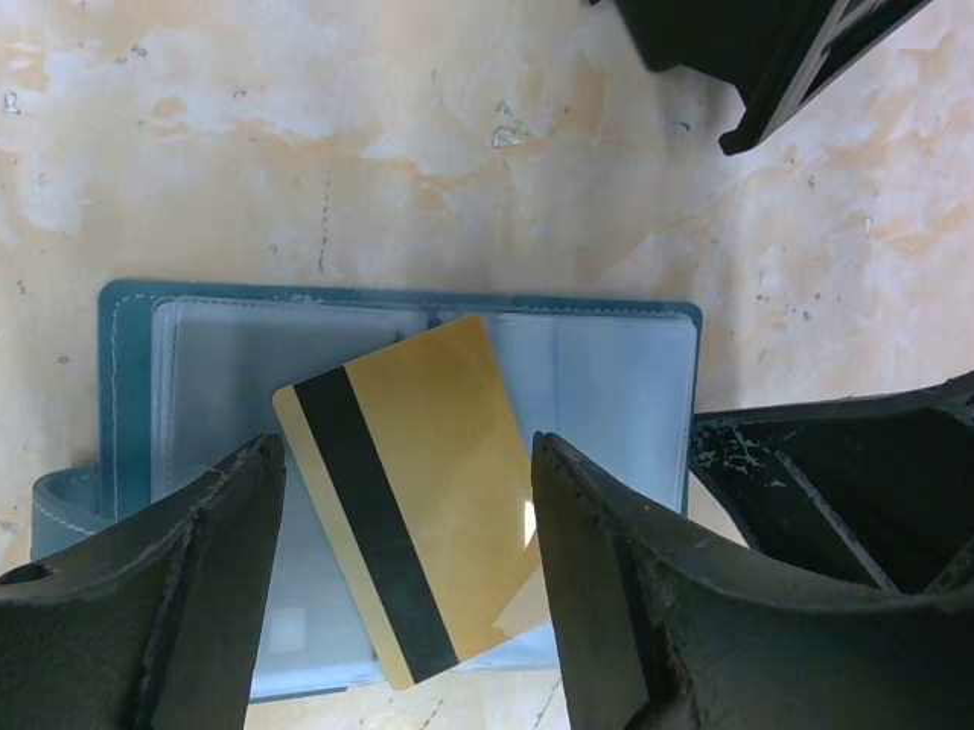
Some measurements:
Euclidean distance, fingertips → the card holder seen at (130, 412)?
The gap is 2.4 in.
